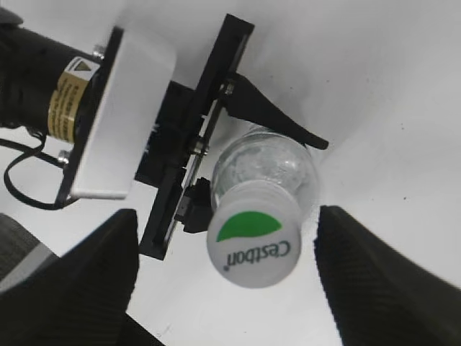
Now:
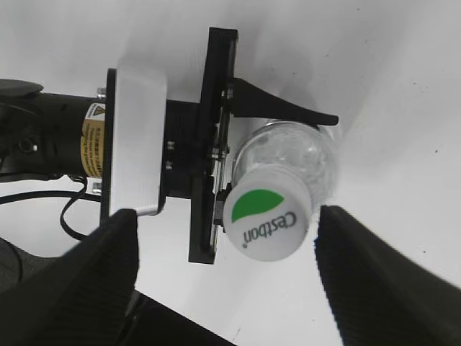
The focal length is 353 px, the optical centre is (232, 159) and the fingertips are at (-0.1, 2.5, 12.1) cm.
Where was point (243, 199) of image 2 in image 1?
[235, 218]
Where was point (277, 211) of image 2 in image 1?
[271, 238]
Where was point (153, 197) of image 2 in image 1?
[125, 182]
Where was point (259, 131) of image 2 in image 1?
[251, 138]
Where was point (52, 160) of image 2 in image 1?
[13, 107]
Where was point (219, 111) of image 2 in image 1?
[211, 103]
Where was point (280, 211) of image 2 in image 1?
[274, 239]
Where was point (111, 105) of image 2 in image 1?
[106, 69]
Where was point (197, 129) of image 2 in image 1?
[186, 117]
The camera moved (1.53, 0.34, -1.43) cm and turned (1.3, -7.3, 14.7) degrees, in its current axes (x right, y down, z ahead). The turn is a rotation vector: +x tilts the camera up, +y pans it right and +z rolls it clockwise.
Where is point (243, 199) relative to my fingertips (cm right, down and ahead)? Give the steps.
Same point in image 1: (235, 218)
Lens distortion: small
Without the rotation = (235, 218) rotated by (-1.3, 7.3, -14.7) degrees = (296, 218)
Disparity in x = 296 − 243 = 53 px
Pixels from centre = 296 − 232 = 64 px
Depth = (focal length × move right − pixels from centre × move ahead) ÷ disparity = (353 × 1.53 − 64 × (-1.43)) ÷ 53 = (540.09 − (-91.52)) ÷ 53 = 631.61 ÷ 53 = 11.9 cm
Right of the camera = (x − centre x) × depth ÷ focal length = (243 − 232) × 11.9 ÷ 353 = 0.4 cm
Down from the camera = (y − centre y) × depth ÷ focal length = (199 − 159) × 11.9 ÷ 353 = 1.3 cm
From the fingertips = (right, down, depth) − fingertips = (0.4, 1.3, 11.9) − (-0.1, 2.5, 12.1) = (0.5, -1.2, -0.2) cm
Between the fingers? maybe
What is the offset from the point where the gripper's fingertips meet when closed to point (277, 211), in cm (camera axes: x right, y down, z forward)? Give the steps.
Same point in image 1: (271, 238)
Lens distortion: small
Without the rotation = (271, 238) rotated by (-1.3, 7.3, -14.7) degrees = (338, 230)
Disparity in x = 338 − 277 = 61 px
Pixels from centre = 338 − 232 = 106 px
Depth = (focal length × move right − pixels from centre × move ahead) ÷ disparity = (353 × 1.53 − 106 × (-1.43)) ÷ 61 = (540.09 − (-151.58)) ÷ 61 = 691.67 ÷ 61 = 11.3 cm
Right of the camera = (x − centre x) × depth ÷ focal length = (277 − 232) × 11.3 ÷ 353 = 1.4 cm
Down from the camera = (y − centre y) × depth ÷ focal length = (211 − 159) × 11.3 ÷ 353 = 1.7 cm
From the fingertips = (right, down, depth) − fingertips = (1.4, 1.7, 11.3) − (-0.1, 2.5, 12.1) = (1.5, -0.8, -0.8) cm
Between the fingers? maybe
